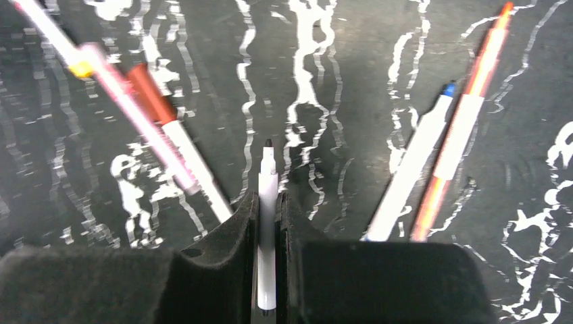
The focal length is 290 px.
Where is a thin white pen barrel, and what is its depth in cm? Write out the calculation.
Position in the image: (116, 86)
Opposite edges: (84, 44), (196, 191)
Apparent size = sqrt((196 - 84)^2 + (191 - 44)^2) = 185 px
Physical size ≈ 12.3 cm
Distance from the camera = focal length * physical size / apparent size = 290 * 12.3 / 185 = 19.3 cm
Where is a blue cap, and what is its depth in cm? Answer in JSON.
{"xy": [450, 88], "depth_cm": 16.1}
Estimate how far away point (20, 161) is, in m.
0.24
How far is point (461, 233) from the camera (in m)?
0.19
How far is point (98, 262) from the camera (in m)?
0.03
